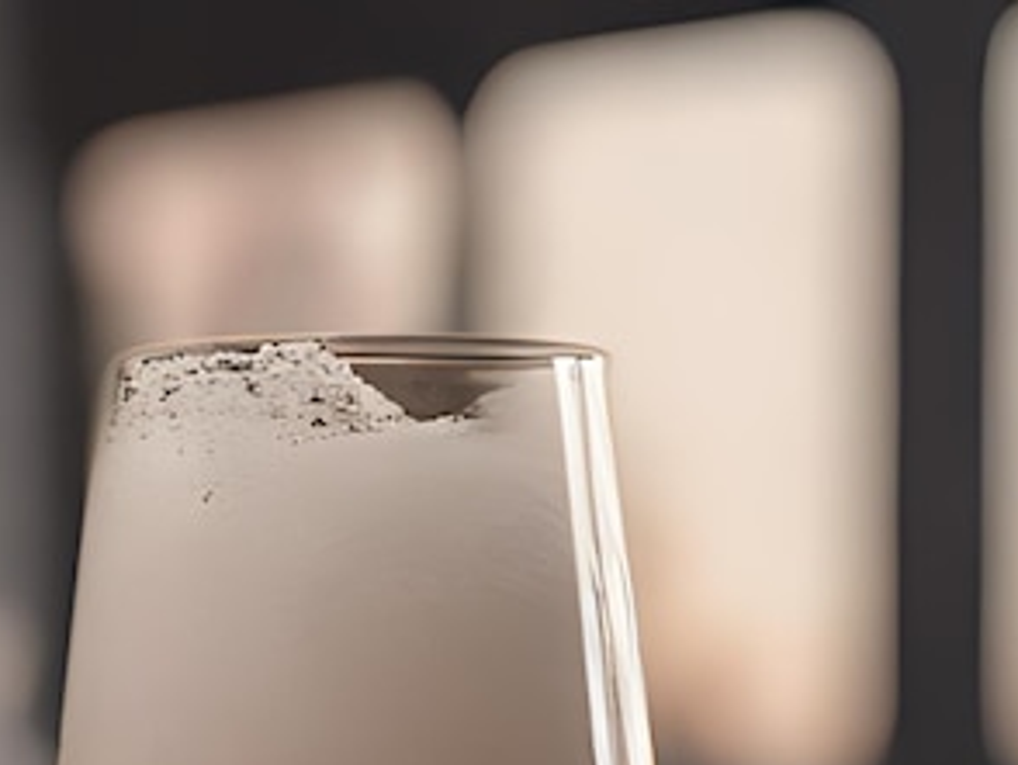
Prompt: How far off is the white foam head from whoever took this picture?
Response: Around 49.3 centimetres.

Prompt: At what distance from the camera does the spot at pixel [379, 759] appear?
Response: Around 49.1 centimetres.

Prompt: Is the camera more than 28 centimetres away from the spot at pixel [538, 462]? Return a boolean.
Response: True

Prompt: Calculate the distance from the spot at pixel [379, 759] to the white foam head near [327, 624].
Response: Around 1.5 centimetres.

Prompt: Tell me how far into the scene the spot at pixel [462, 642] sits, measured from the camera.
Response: Around 49.5 centimetres.

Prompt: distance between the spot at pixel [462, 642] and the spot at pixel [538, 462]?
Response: Around 2.2 centimetres.

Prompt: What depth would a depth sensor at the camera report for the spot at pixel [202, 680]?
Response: Around 49.6 centimetres.

